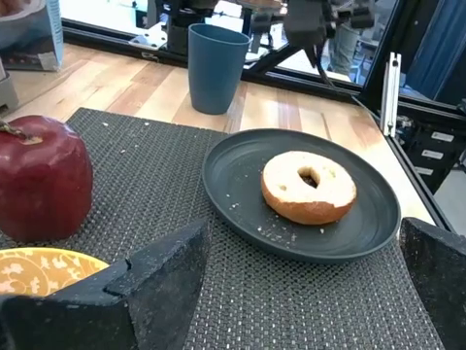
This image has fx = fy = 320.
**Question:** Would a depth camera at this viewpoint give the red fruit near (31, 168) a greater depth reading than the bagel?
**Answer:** No

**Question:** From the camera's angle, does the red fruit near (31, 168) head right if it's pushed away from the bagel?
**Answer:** No

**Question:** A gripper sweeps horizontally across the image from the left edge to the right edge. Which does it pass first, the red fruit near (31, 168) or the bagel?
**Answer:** The red fruit

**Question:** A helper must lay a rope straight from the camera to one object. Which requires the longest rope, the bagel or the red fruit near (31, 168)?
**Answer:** The bagel

